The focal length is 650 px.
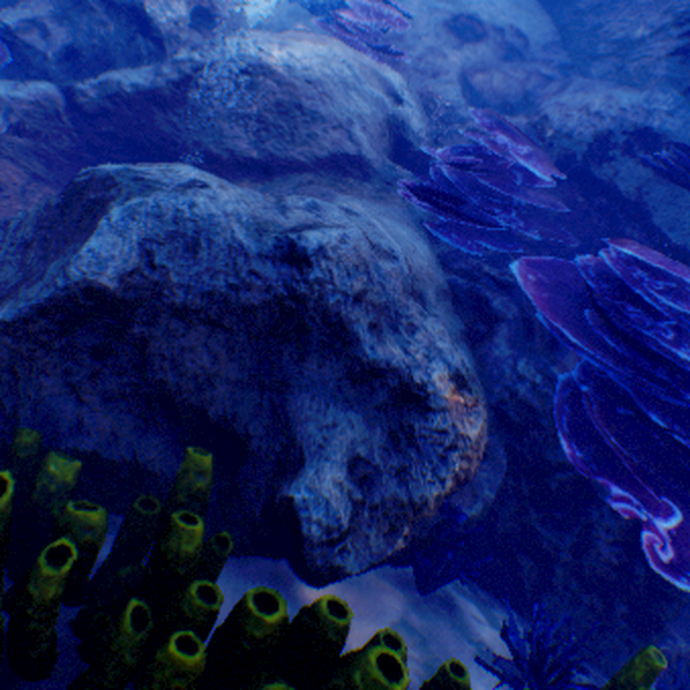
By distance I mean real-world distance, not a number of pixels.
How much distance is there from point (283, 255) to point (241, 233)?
25 centimetres

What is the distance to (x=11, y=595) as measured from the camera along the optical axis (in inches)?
107

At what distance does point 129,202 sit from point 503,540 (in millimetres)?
3143

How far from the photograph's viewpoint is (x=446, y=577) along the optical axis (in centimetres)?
392

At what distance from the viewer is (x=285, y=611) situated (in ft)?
7.81

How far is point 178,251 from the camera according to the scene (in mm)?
3204

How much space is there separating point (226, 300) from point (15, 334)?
3.02 feet

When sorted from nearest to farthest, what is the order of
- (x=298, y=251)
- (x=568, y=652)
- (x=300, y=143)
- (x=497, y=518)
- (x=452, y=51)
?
(x=298, y=251) → (x=568, y=652) → (x=497, y=518) → (x=300, y=143) → (x=452, y=51)

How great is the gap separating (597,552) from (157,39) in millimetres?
5629

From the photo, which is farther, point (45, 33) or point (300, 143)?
point (45, 33)

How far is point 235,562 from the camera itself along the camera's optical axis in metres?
3.48

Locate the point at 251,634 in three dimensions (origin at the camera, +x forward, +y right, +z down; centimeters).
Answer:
(235, -28, 90)

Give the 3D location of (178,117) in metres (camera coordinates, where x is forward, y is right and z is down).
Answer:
(5.33, -1.37, -1.91)

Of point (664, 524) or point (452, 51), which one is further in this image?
point (452, 51)

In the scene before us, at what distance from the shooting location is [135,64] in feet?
19.8

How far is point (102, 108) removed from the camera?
17.9 ft

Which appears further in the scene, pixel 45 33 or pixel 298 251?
pixel 45 33

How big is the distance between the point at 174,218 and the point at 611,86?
499 centimetres

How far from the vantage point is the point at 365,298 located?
3380 mm

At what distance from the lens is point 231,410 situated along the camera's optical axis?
3.46 metres

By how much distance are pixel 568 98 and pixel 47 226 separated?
16.3 feet

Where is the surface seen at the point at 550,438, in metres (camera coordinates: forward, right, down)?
(4.24, 1.34, 0.58)

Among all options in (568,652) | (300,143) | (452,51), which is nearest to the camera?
(568,652)
